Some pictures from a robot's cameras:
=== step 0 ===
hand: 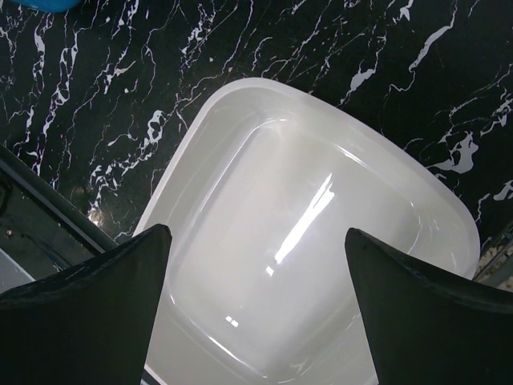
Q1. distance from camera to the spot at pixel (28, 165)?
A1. 48.2 cm

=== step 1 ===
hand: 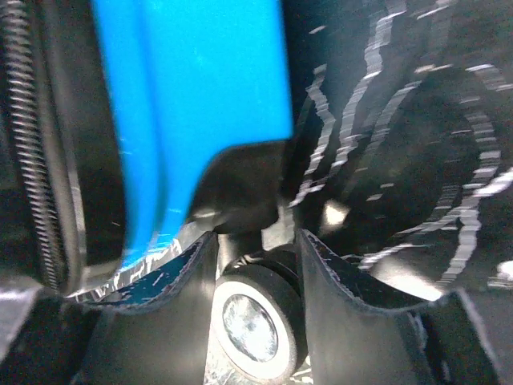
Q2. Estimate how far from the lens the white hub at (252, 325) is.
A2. 14.3 cm

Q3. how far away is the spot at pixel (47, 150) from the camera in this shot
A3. 8.7 cm

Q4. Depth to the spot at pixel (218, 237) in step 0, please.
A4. 39.8 cm

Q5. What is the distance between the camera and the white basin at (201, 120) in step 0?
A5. 29.0 cm

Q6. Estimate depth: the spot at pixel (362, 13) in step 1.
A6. 13.1 cm

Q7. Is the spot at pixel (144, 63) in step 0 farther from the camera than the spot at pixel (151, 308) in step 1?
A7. yes

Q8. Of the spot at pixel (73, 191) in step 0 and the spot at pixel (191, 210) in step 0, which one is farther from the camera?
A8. the spot at pixel (73, 191) in step 0

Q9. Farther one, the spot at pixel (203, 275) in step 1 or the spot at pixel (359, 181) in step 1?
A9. the spot at pixel (359, 181) in step 1

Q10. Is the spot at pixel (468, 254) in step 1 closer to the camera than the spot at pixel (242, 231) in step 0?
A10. yes

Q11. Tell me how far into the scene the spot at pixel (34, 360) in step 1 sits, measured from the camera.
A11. 3.6 cm

